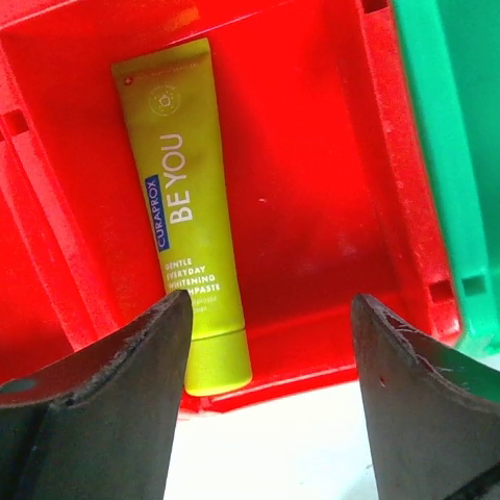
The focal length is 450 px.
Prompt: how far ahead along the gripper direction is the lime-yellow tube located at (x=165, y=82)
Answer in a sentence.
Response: The remaining forward travel before the fingers are even with the lime-yellow tube is 0.098 m.

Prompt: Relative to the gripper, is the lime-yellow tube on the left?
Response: Yes

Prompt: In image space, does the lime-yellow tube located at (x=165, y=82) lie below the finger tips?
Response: No.

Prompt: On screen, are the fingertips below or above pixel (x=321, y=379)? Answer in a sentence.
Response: The fingertips appear above pixel (x=321, y=379) in the photo.

